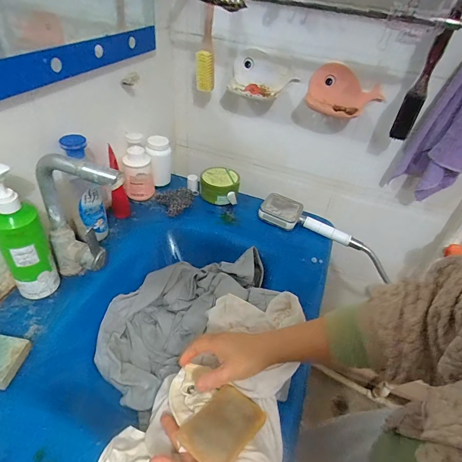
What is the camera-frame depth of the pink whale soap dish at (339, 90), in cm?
70.3
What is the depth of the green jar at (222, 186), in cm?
84.1
